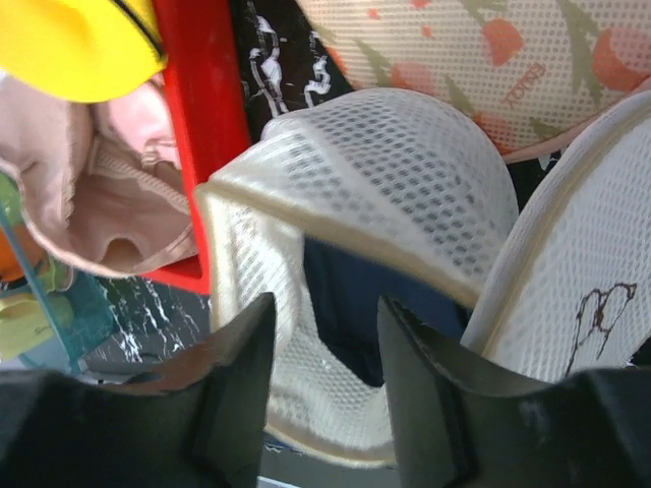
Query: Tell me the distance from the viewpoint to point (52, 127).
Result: Its depth is about 32.0 centimetres.
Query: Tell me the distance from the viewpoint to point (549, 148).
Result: Its depth is about 19.5 centimetres.
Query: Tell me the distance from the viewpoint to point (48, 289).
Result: Its depth is about 58.6 centimetres.
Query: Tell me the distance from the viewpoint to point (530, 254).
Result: Its depth is about 12.3 centimetres.
